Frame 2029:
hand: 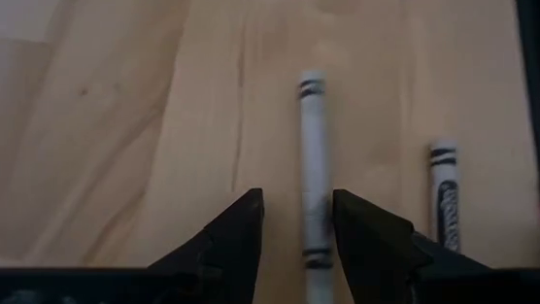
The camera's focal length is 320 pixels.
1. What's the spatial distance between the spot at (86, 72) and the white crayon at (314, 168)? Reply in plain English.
Just about 0.084 m.
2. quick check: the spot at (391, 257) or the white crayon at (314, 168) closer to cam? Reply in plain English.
The spot at (391, 257) is the nearer one.
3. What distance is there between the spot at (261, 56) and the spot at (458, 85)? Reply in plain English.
About 0.074 m, straight-line.
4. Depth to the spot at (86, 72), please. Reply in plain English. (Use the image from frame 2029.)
Maybe 0.108 m.
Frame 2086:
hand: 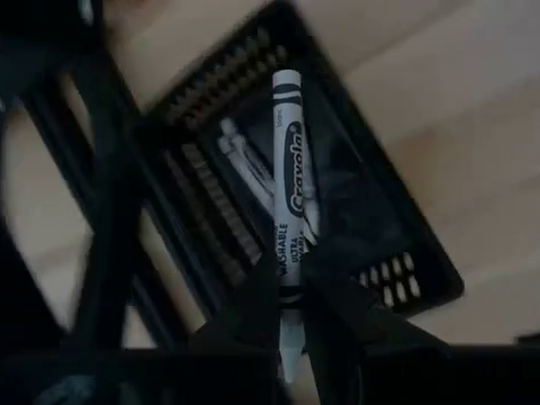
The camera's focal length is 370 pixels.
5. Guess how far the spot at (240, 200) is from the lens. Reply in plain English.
I'd say 0.230 m.
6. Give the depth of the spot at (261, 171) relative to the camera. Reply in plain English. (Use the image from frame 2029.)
Approximately 0.104 m.
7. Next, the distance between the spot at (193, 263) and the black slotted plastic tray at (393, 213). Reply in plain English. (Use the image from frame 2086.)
roughly 0.115 m
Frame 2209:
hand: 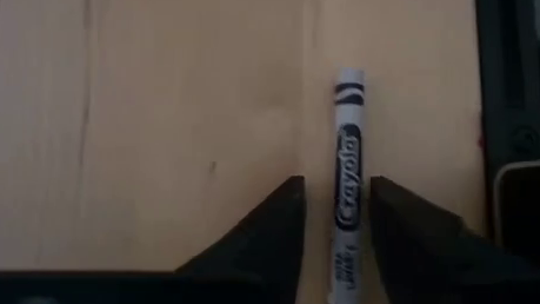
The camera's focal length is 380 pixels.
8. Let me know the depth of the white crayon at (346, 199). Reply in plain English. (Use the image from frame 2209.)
I'd say 0.088 m.
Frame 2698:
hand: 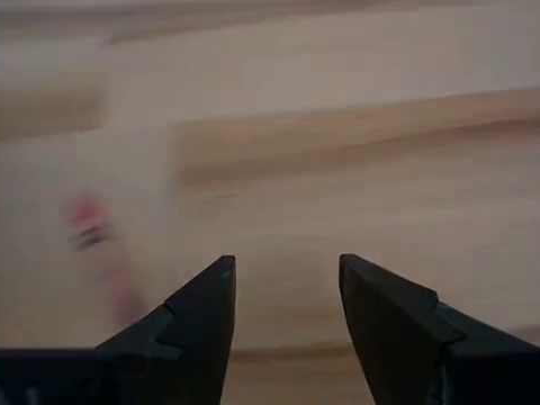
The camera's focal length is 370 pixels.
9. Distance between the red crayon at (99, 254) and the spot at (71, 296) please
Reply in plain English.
Around 0.020 m, point to point.
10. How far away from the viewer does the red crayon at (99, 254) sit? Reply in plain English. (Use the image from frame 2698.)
Roughly 0.143 m from the viewpoint.
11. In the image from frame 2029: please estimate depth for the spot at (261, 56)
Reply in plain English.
I'd say 0.114 m.
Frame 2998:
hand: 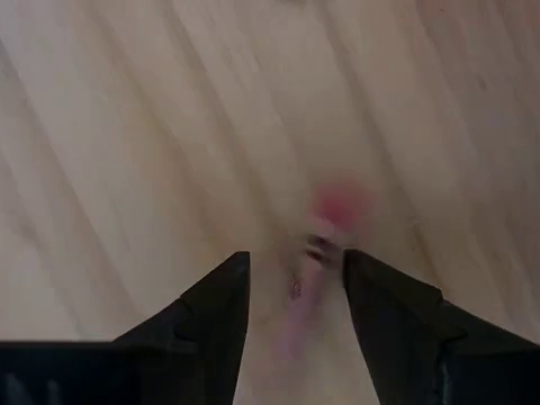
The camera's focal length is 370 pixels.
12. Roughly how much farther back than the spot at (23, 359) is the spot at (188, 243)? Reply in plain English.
0.074 m behind.
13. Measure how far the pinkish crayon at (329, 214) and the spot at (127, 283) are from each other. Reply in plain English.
They're about 0.066 m apart.
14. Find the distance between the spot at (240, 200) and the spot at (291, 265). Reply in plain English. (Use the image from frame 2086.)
Looks like 0.140 m.
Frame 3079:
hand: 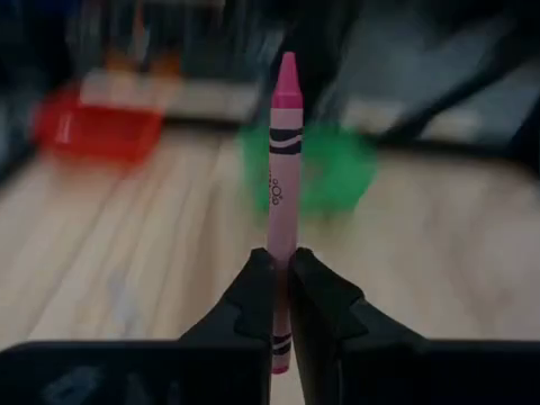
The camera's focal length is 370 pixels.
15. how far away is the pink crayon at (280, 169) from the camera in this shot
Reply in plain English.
Its depth is about 0.095 m.
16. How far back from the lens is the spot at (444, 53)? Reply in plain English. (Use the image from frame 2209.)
It's roughly 0.092 m from the lens.
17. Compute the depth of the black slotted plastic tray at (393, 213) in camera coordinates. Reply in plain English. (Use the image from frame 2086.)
Somewhere near 0.176 m.
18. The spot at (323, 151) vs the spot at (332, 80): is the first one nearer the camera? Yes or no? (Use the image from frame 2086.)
no
